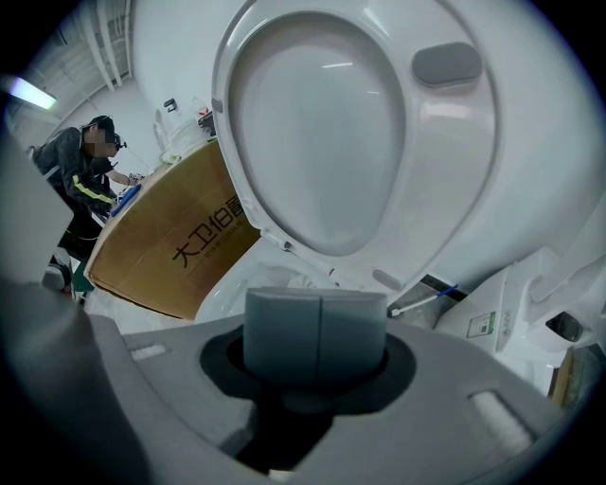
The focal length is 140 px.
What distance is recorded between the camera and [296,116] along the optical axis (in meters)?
0.119

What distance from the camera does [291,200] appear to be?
224mm

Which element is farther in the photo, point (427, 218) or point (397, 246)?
point (397, 246)

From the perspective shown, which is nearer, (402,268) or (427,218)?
(427,218)

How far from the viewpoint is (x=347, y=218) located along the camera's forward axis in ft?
0.554

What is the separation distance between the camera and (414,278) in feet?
0.438

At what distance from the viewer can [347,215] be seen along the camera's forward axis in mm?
165

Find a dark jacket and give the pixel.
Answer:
[81, 185]

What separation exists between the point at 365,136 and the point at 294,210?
159 millimetres

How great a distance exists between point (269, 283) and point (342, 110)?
0.448 meters

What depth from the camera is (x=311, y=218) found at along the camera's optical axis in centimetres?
22.1

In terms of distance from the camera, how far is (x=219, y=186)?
0.419 m

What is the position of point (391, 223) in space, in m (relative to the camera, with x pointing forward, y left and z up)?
(0.117, -0.077, 0.014)

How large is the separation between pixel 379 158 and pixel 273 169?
154 mm

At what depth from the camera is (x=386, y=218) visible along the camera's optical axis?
0.387 ft

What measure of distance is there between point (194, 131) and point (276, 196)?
1.302 feet

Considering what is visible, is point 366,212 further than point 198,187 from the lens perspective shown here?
No

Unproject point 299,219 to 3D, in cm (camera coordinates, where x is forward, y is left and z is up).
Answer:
(24.5, 1.0, 3.4)
